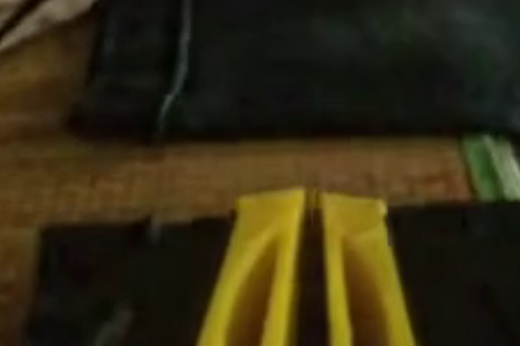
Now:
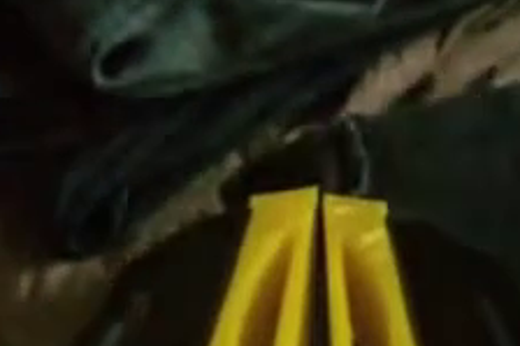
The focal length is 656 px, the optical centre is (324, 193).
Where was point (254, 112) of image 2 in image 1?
out of view
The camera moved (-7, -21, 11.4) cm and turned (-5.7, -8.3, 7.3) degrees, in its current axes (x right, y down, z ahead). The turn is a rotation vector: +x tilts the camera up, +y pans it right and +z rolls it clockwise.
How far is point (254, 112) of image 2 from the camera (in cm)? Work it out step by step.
Same point in image 1: out of view, so can't triangulate
Depth by eye ≈ 28.6 cm
